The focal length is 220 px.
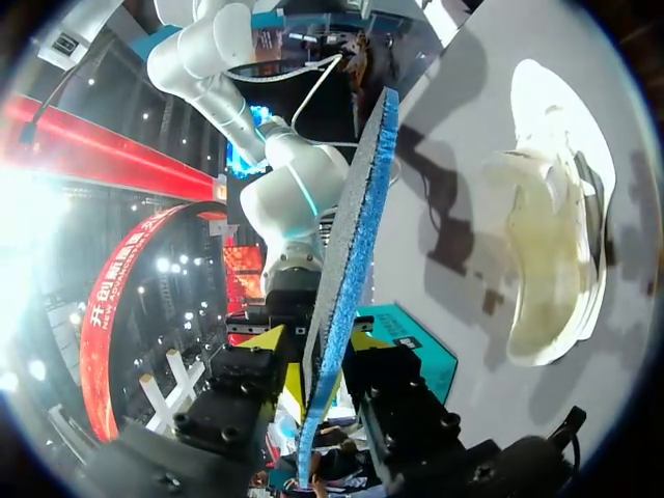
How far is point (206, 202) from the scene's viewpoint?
5.254 meters

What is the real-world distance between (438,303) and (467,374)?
0.175 metres

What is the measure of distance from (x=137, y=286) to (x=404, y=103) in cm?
531.4

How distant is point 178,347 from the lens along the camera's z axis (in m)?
4.549

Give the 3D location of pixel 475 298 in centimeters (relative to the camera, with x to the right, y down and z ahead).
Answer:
(25.7, 8.6, 29.9)

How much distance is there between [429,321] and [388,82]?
277.7 cm

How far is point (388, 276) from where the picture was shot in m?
0.754

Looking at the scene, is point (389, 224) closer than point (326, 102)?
Yes

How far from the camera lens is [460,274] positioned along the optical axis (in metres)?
0.349

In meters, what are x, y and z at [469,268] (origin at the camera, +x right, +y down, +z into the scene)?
(0.254, 0.036, 0.320)

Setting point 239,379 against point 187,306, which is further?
point 187,306

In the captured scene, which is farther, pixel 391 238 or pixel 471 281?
pixel 391 238

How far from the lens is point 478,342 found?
276 millimetres

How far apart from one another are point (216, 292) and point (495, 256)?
6.950 m

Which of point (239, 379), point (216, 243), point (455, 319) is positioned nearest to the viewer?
point (239, 379)

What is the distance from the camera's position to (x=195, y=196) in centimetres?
482.3

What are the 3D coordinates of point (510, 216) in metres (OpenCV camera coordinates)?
(0.256, -0.042, 0.216)

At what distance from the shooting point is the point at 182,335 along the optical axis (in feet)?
15.540

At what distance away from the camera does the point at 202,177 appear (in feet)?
16.322

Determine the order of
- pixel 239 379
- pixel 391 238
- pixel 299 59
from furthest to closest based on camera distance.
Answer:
1. pixel 299 59
2. pixel 391 238
3. pixel 239 379

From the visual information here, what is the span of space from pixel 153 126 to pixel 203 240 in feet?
11.456

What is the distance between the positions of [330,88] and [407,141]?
108.77 inches

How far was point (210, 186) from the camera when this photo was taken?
529.5 centimetres
